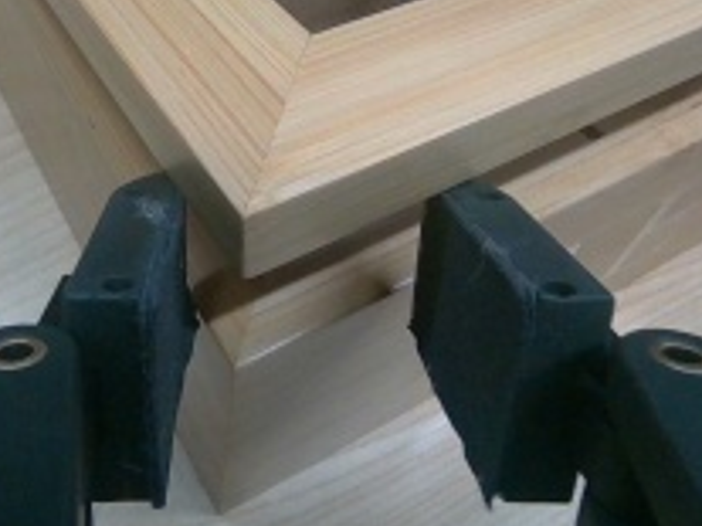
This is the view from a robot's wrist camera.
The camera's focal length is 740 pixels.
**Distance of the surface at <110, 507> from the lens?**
~158 millimetres

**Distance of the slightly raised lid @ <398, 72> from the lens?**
~95 millimetres

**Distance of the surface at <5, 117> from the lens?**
~211 millimetres

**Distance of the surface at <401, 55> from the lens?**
~97 millimetres

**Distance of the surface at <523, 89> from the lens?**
~96 millimetres

